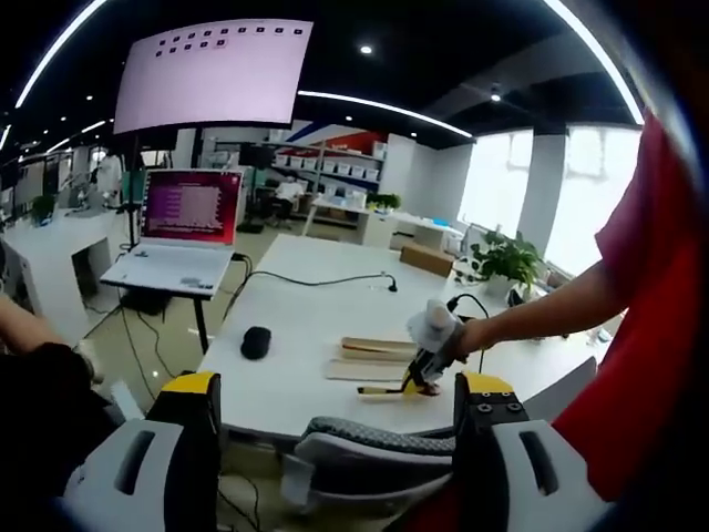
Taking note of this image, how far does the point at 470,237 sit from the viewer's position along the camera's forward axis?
124.07 inches

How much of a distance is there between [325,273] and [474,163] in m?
4.599

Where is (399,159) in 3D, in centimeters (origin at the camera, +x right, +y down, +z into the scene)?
(140.4, -295.8, 574.9)

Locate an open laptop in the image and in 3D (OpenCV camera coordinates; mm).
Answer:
(183, 233), at (-515, -110, 600)

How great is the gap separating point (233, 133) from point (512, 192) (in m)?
6.172

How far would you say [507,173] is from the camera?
9.673 ft

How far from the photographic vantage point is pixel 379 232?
347.3cm

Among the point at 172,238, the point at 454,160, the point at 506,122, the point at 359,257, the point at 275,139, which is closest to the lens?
the point at 172,238

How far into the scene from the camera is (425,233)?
151.47 inches

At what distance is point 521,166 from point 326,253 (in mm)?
3476

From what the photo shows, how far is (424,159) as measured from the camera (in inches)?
225.84

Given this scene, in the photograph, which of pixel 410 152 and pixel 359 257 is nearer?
pixel 359 257

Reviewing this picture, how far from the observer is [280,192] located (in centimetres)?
460.1

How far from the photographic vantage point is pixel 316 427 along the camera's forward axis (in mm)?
118

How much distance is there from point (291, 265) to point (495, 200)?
3797 millimetres

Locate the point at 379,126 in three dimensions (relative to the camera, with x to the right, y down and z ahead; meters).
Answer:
(0.864, -3.821, 5.468)

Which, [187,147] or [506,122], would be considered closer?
[506,122]

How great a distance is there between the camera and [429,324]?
1.066 ft
